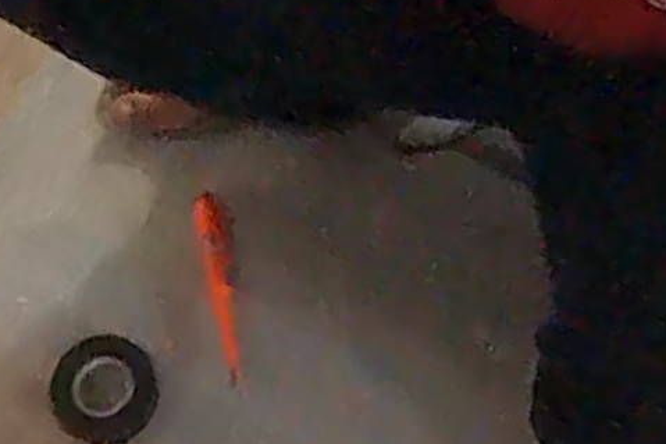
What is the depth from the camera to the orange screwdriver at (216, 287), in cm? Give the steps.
Edge pixels: (205, 191), (237, 382)
Physical size parallel to the image plane ≈ 13.2 cm
Size in the image = √((237 − 205)² + (382 − 191)²) = 194 px
Focal length ≈ 940 px
Depth = focal length × physical size / size in the image = 940 × 13.2 / 194 = 64.0 cm
